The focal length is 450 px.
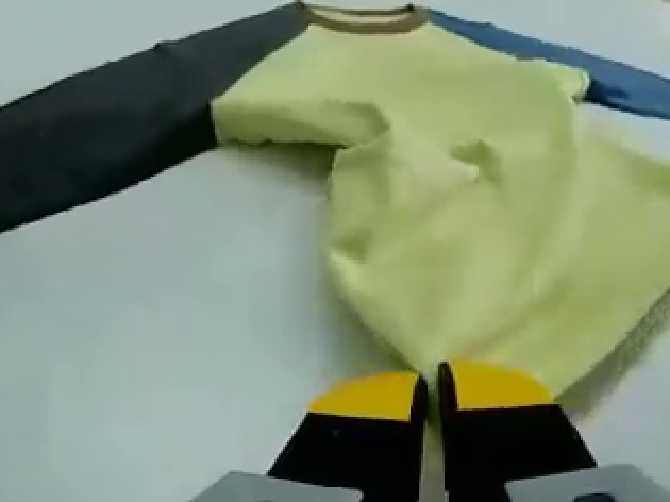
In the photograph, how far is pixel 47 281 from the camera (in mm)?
181

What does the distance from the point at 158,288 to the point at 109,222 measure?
0.159 feet

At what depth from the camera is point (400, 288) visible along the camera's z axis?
0.583 ft

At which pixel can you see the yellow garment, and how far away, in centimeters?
(475, 196), 21.6 centimeters

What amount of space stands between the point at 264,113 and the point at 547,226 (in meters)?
0.159

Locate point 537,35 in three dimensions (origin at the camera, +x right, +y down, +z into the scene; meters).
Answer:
(0.223, -0.239, 0.426)

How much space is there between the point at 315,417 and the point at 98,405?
112 mm

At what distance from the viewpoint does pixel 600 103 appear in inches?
13.46

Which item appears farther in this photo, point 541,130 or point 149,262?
point 541,130

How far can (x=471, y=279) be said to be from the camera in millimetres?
179

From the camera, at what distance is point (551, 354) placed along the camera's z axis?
0.166 metres

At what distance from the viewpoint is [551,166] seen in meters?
0.247

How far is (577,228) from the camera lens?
21.9cm

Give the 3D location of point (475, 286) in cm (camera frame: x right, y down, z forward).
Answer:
(5.6, 1.5, 17.7)

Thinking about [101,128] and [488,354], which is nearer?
[488,354]

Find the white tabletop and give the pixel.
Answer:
(49, 356)

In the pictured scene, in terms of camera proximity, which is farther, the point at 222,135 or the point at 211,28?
the point at 211,28

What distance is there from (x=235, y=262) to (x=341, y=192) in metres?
0.058

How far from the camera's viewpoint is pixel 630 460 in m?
0.152
